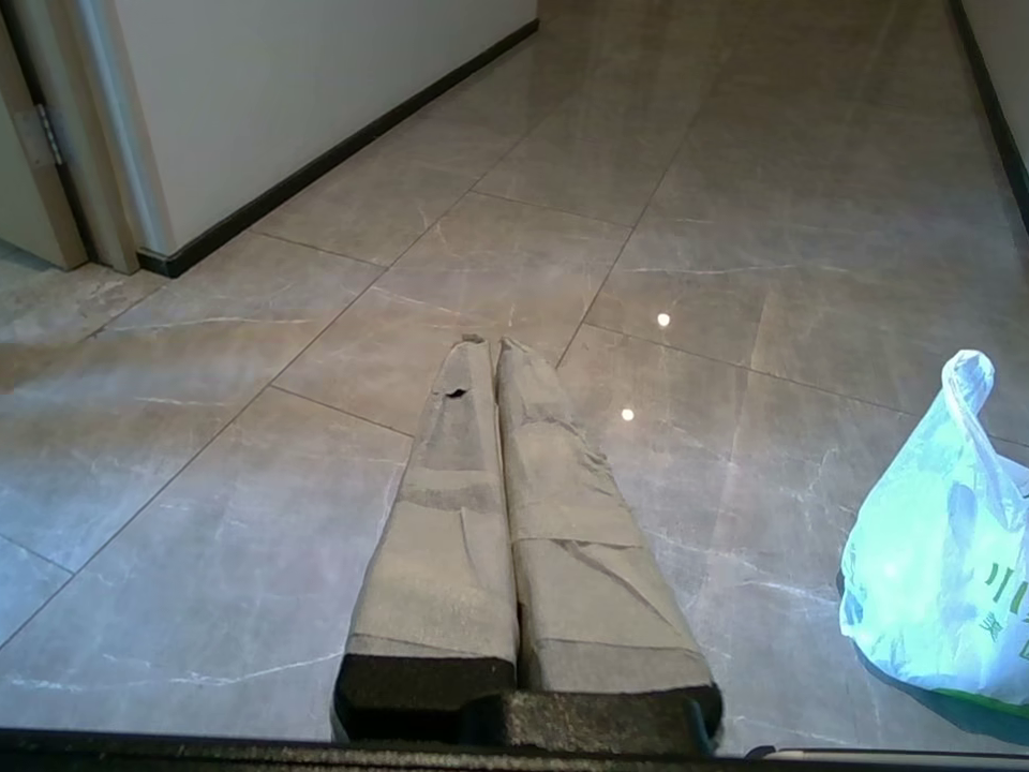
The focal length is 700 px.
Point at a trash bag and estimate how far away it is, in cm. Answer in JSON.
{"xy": [973, 568], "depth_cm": 70.3}
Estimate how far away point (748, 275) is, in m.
1.445
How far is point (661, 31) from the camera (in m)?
2.878
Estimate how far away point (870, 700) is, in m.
0.767
